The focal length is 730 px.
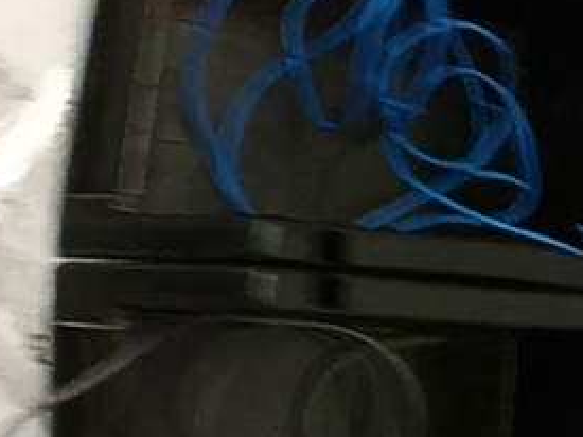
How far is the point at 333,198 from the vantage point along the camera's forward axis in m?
0.243

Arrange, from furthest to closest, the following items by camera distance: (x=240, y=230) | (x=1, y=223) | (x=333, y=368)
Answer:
(x=333, y=368)
(x=1, y=223)
(x=240, y=230)

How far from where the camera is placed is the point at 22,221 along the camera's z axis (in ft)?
0.683

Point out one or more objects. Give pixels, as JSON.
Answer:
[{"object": "blue cables", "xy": [382, 68]}]

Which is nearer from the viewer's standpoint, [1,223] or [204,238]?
[204,238]

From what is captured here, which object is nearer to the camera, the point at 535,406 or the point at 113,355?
the point at 113,355

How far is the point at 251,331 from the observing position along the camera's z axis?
0.228 metres

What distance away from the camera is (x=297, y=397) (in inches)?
9.09

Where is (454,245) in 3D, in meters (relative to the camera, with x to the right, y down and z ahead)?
(0.039, 0.006, 0.170)

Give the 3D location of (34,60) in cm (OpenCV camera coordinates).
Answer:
(-8.0, -4.9, 21.4)

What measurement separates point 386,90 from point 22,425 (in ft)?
0.526

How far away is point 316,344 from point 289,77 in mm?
88

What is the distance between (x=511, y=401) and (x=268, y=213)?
0.117 metres

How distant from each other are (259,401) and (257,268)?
87 mm

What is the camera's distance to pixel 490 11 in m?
0.264

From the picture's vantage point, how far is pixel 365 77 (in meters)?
0.244

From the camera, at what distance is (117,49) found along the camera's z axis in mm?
186

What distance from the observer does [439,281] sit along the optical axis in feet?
0.547
